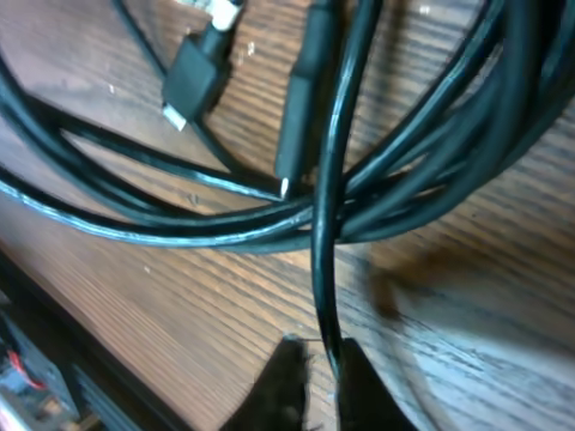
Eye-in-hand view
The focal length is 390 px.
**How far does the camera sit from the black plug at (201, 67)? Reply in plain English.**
3.8 inches, roughly.

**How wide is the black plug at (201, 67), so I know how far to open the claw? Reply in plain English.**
About 0.6 inches, judging by the image.

